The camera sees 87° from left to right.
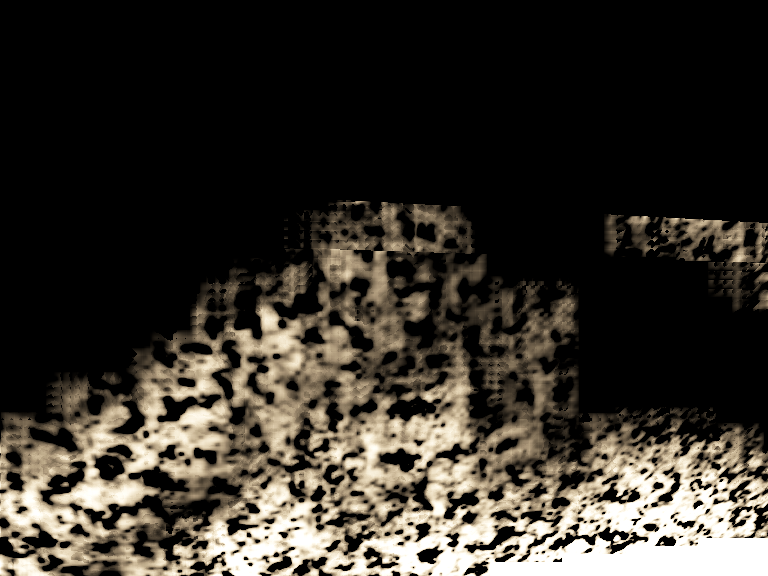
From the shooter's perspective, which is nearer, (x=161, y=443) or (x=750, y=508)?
(x=161, y=443)

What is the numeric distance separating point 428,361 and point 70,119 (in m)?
2.525

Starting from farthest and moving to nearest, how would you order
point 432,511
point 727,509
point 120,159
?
point 727,509, point 432,511, point 120,159

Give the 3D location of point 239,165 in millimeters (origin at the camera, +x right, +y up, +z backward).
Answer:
(-396, 336, -1112)

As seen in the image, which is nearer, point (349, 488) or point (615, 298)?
point (615, 298)

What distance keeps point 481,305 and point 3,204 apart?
924 mm

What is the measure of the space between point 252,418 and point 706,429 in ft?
4.342

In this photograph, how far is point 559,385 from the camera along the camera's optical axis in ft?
3.492

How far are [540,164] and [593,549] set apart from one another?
171.4 cm

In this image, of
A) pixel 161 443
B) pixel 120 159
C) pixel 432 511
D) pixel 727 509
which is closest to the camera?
pixel 161 443

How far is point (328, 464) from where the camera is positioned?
1.043 m

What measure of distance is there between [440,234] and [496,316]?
0.252 metres

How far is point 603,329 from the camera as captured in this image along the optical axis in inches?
39.93

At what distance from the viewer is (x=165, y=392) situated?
88.6 centimetres

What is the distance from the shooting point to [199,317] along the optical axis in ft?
2.727

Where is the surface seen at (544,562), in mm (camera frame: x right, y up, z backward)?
(542, -927, -1370)

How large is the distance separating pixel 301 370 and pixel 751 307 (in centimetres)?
116.9

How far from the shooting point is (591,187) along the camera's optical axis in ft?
4.406

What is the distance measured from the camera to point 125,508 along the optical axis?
0.994 m

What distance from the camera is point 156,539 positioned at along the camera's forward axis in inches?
41.33

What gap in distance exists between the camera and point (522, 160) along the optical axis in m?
2.301

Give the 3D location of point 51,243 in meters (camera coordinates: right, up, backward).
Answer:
(-0.599, 0.080, -0.731)

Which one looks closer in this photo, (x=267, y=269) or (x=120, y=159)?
(x=267, y=269)
